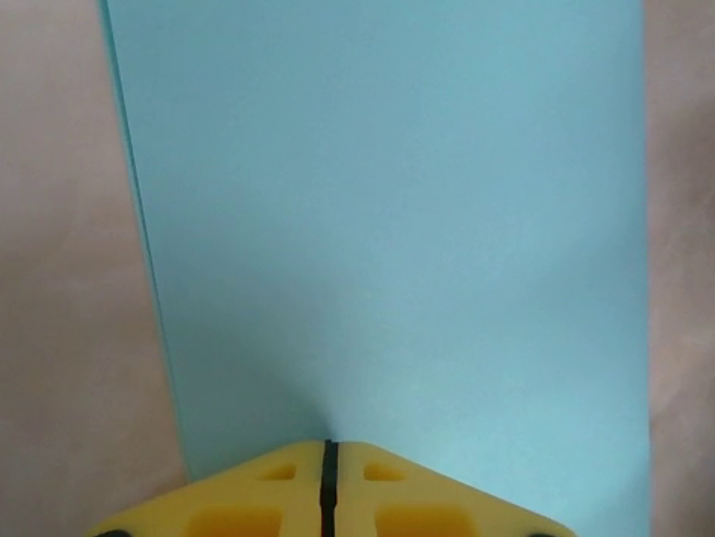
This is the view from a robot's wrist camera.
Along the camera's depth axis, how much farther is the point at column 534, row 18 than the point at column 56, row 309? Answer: 3 cm
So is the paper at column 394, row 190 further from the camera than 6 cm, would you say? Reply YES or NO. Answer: YES
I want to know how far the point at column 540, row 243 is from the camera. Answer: 11 cm
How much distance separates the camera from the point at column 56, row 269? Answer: 7 cm
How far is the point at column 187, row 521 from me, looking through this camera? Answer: 7 cm
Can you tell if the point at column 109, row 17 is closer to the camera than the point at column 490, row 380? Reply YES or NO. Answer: YES
